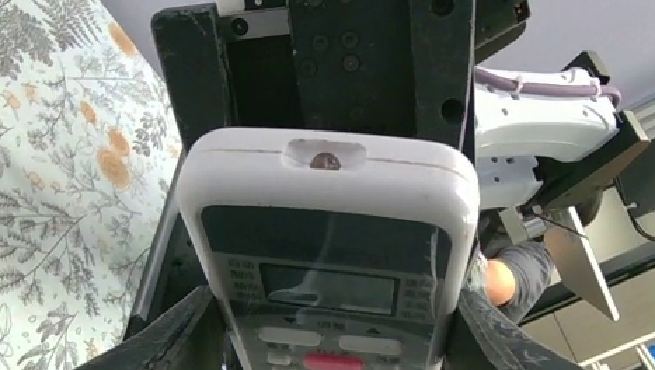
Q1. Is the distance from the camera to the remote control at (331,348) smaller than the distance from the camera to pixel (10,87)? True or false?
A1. True

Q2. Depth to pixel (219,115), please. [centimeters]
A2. 20.0 centimeters

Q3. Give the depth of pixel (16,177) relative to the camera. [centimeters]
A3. 42.0 centimeters

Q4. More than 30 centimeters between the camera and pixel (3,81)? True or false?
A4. True

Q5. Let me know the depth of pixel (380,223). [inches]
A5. 4.0 inches

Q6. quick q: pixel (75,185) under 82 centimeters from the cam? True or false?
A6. True

